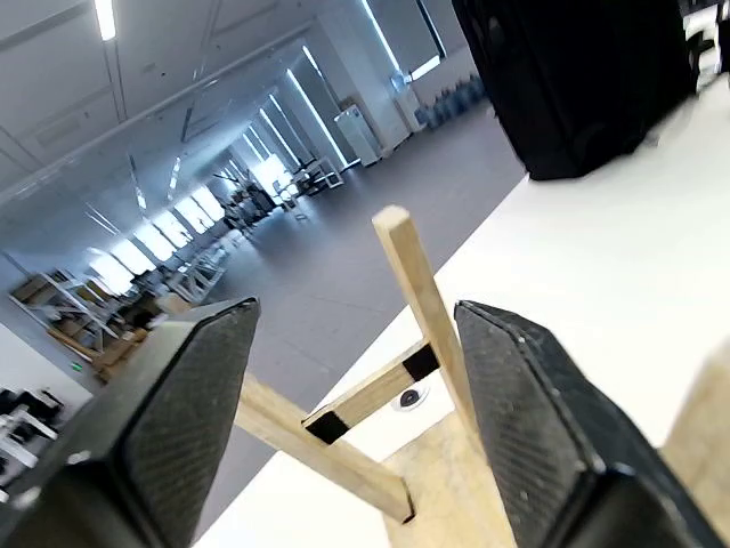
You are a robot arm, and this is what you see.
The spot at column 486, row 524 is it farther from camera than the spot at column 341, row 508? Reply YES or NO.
NO
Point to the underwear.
No underwear in view
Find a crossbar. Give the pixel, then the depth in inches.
column 367, row 393, 9.8 inches
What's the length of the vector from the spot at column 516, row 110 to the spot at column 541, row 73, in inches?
3.1 inches
